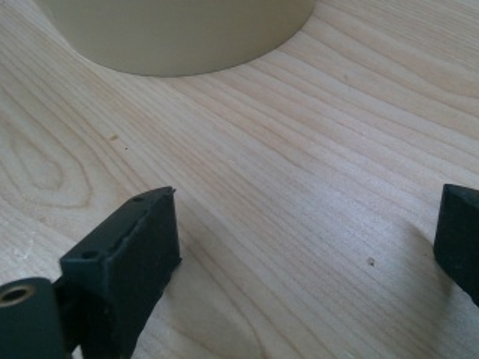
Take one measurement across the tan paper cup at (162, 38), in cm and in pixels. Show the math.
Actual size ≈ 9.3 cm
Edges: (66, 38), (288, 38)
Size in the image = 288 − 66 = 222 px
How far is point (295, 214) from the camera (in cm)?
10.8
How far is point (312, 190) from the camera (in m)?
0.112
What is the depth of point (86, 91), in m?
0.134
